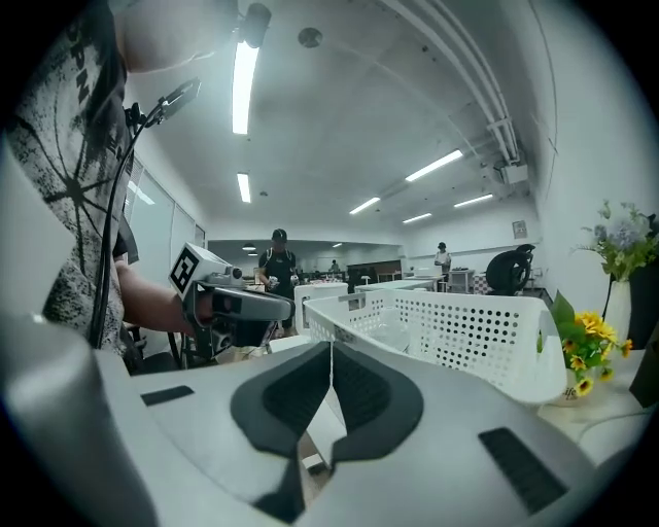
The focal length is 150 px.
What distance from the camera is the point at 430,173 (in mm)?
3473

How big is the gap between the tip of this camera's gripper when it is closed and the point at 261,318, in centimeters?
9.4

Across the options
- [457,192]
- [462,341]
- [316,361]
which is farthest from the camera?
[457,192]

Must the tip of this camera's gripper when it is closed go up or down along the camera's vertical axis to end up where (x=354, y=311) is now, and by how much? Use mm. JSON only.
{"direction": "down", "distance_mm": 60}

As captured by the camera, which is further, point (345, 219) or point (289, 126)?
point (345, 219)

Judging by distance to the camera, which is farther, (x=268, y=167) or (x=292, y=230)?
(x=292, y=230)

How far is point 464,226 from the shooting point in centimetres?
450.3

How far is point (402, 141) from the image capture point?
8.659 ft

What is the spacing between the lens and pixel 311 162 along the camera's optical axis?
3379mm

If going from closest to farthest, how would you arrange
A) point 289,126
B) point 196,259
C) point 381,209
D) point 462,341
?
point 196,259
point 462,341
point 289,126
point 381,209

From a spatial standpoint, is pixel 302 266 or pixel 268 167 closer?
pixel 268 167

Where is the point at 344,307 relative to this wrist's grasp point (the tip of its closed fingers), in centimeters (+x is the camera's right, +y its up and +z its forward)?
(3.8, -4.6, 25.2)

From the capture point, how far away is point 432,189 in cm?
426.8

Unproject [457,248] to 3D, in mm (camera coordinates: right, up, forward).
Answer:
(4656, 622, 4799)

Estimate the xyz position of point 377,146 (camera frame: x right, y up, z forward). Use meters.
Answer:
(1.018, 2.627, 2.876)

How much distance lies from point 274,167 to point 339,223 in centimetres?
295.2

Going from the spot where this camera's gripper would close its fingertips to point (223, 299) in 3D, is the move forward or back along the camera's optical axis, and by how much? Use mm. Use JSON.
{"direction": "forward", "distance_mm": 61}

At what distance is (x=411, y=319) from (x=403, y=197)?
5.729 m

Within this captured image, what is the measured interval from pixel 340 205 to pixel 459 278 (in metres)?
5.193

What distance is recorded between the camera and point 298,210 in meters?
5.143

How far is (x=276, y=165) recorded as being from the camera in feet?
10.961

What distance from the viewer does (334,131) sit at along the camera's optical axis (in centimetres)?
247.3

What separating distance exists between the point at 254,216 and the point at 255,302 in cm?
539.2

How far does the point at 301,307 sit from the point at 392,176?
4.773m

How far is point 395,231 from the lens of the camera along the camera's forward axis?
629.9cm

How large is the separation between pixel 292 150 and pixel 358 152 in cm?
149.2

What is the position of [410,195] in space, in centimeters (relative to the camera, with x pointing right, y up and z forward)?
(272.4, 242.9, 476.4)
